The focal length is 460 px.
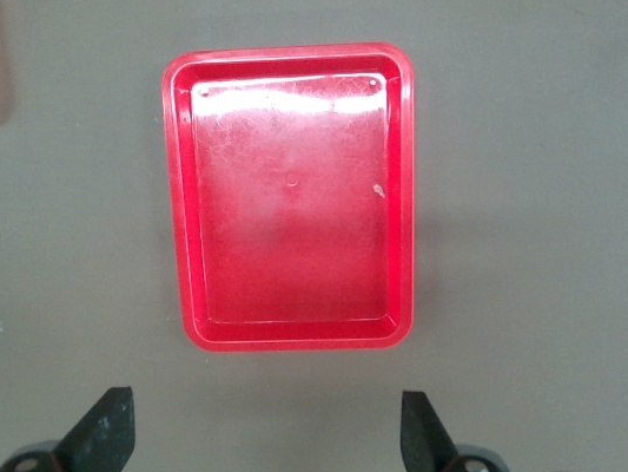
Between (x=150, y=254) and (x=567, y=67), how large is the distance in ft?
1.683

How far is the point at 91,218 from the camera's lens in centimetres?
53.4

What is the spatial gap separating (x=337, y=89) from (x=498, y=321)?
12.99 inches

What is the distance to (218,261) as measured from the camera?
538 millimetres

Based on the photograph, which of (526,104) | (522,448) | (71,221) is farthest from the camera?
(522,448)

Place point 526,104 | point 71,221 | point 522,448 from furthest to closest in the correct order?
point 522,448, point 71,221, point 526,104

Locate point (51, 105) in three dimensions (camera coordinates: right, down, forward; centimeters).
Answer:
(-30.2, -15.0, 51.1)

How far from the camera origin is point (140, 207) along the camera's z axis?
530 mm

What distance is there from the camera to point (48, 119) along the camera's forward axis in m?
0.514

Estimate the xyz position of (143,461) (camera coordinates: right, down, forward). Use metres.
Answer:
(-0.225, 0.297, 0.592)

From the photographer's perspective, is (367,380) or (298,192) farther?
(367,380)

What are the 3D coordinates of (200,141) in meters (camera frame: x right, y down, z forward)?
(-0.128, -0.108, 0.513)

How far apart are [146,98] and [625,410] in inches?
26.84

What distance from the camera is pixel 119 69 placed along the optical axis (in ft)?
1.646

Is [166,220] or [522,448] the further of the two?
[522,448]

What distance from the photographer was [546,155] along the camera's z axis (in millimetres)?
511

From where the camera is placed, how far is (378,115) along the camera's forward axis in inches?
19.78

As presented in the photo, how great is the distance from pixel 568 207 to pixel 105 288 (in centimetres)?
55.3

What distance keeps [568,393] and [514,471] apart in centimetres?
12.3

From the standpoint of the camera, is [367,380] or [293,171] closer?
[293,171]

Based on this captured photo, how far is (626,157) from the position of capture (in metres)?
0.510

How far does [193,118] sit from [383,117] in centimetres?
21.1

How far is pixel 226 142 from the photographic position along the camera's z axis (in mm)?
513
